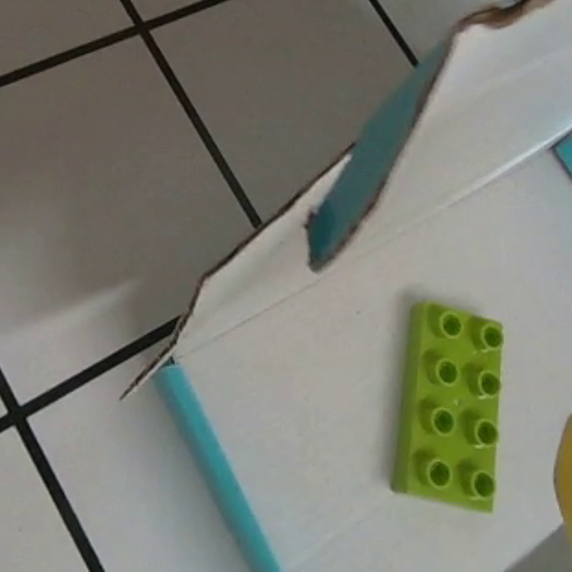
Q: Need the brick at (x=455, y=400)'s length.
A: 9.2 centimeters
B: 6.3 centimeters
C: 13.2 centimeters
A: B
